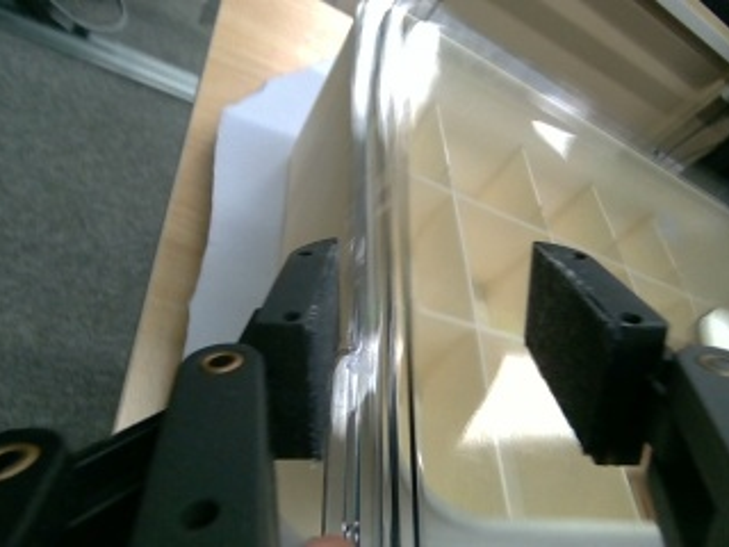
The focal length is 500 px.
(1) Roughly how far is the surface at (x=684, y=117) from the surface at (x=242, y=313) in the actual scene? No need to be exact. Don't use digits.
Solution: Seventy-nine inches
(2) Could you work out the distance between the surface at (x=557, y=301) and the surface at (x=39, y=263)? No need to be exact. Don't use digits.
Solution: Thirty-six inches
(3) how far between the surface at (x=659, y=94) and the surface at (x=372, y=58)
No need to be exact. Don't use digits.
Solution: Seventy-six inches
(4) How far off is the surface at (x=684, y=117) from whoever took this picture? No need to be exact. Don't use digits.
Solution: Sixty-seven inches
(5) ok so the surface at (x=242, y=313) and the surface at (x=659, y=94), which one is further away from the camera in this shot
Solution: The surface at (x=659, y=94)
(6) Work out how far the surface at (x=285, y=131) is from the camera's viewpoint. No need to be exact. Don't use digits.
Solution: Ten inches
(7) The surface at (x=557, y=301) or the surface at (x=372, y=58), farther from camera?
Solution: The surface at (x=372, y=58)
